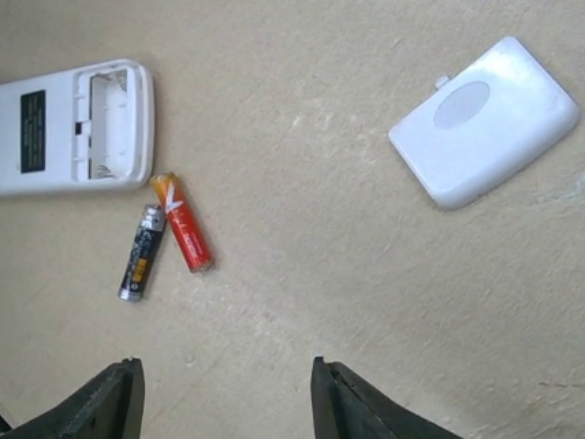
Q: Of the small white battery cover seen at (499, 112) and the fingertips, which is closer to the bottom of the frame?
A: The fingertips are closer to the bottom edge than the small white battery cover seen at (499, 112).
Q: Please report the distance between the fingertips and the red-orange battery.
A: roughly 11.1 centimetres
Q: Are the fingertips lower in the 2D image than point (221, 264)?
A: Yes.
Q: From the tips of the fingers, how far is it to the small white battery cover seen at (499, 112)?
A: I'd put it at 11.5 centimetres.
